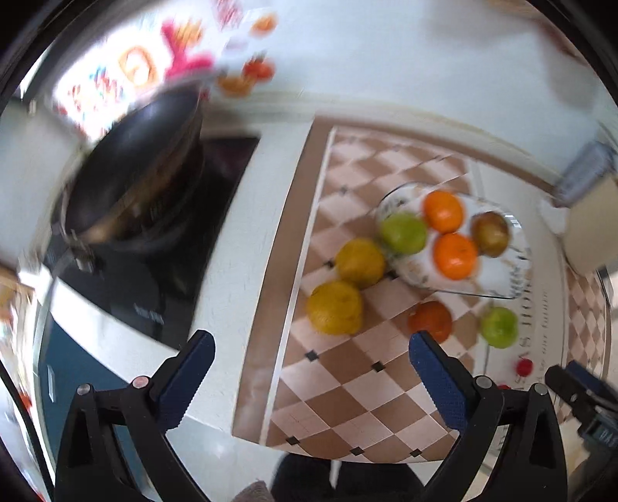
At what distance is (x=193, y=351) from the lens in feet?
0.276

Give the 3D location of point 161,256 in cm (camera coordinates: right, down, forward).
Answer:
(-24.4, -0.8, 33.2)

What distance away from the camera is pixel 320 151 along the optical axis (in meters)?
0.385

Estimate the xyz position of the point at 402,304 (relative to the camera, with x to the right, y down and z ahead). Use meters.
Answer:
(0.120, 0.055, 0.288)

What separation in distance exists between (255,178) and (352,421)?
39.1 cm

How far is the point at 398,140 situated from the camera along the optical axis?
1.270 feet

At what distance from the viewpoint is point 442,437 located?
8.53 inches

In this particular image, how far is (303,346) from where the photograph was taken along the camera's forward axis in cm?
28.0

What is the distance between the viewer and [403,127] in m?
0.387

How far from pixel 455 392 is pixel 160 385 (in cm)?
10.2

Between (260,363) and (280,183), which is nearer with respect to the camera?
(260,363)

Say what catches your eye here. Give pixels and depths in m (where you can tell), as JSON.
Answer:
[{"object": "glass plate", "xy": [498, 278]}, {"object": "black pan", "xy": [135, 170], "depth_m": 0.338}, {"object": "dark red-orange fruit", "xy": [431, 319], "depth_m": 0.232}, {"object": "brownish fruit", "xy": [491, 233], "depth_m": 0.250}, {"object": "black cooktop", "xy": [170, 286], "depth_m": 0.314}, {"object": "green apple", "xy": [403, 233], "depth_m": 0.262}]

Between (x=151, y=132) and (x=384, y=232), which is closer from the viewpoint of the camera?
(x=384, y=232)

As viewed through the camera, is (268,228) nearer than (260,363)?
No

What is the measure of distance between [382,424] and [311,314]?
17.3 cm

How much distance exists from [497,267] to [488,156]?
268mm

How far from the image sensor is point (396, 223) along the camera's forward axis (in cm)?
26.6

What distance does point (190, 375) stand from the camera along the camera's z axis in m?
0.079
